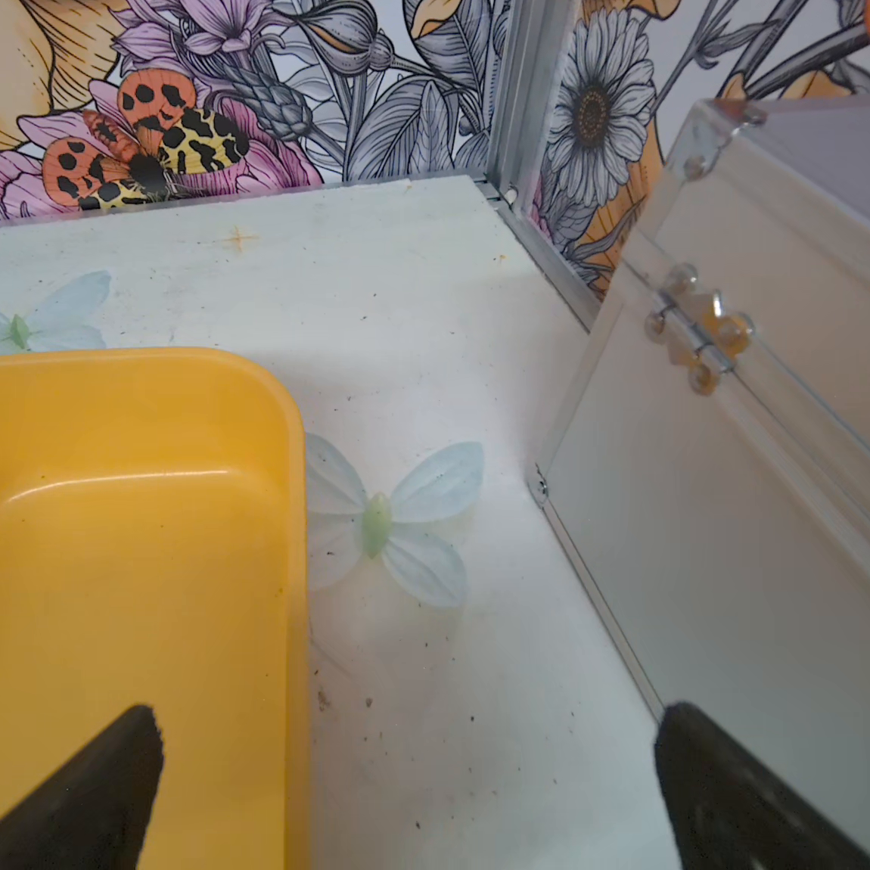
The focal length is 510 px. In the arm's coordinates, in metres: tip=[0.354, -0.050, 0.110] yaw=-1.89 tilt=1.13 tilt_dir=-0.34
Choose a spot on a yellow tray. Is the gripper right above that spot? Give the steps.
Yellow tray: pixel (23, 553)
Spot straight below the gripper: (391, 794)
Offset right in the picture: about -0.157 m
Offset up in the picture: about 0.079 m
Picture right, in the arm's axes = (cos(yaw), sin(yaw)) = (cos(-1.89), sin(-1.89)) = (-0.314, -0.949)
Picture up, in the arm's axes = (-sin(yaw), cos(yaw)) = (0.949, -0.314)
Move = offset right * picture right + offset up * picture up = -0.157 * (-0.314, -0.949) + 0.079 * (0.949, -0.314) = (0.124, 0.124) m
New position = tip + move = (0.354, -0.050) + (0.124, 0.124) = (0.478, 0.074) m
Length of the move = sqrt(0.124^2 + 0.124^2) = 0.175 m
Lined up (within 0.02 m)? 0.175 >= 0.02, so no
